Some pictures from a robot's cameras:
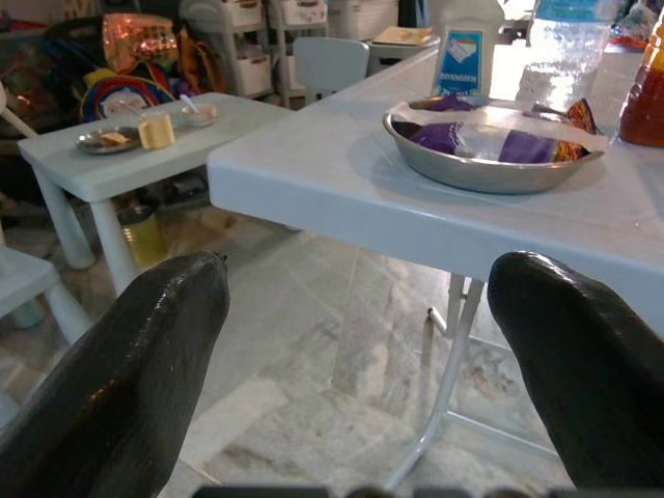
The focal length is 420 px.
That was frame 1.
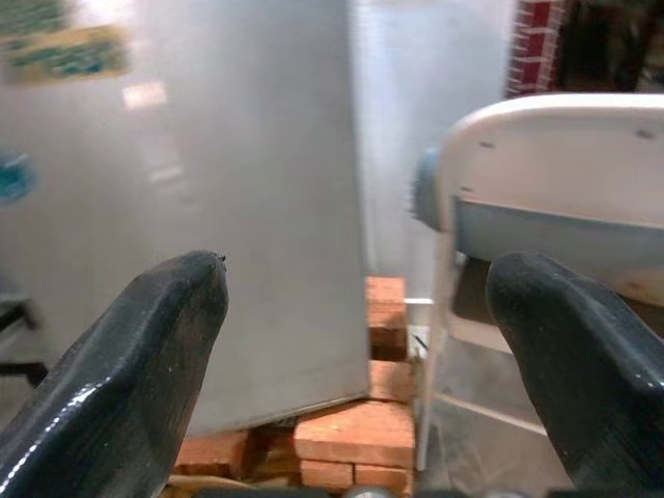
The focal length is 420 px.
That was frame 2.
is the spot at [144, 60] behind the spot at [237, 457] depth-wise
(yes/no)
No

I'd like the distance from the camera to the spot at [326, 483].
0.765 meters

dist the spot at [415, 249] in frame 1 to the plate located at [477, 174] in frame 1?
0.068 meters

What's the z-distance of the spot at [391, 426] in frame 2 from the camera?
0.749 meters

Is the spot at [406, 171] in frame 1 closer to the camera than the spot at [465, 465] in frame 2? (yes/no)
Yes

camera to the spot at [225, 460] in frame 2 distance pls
0.855 meters

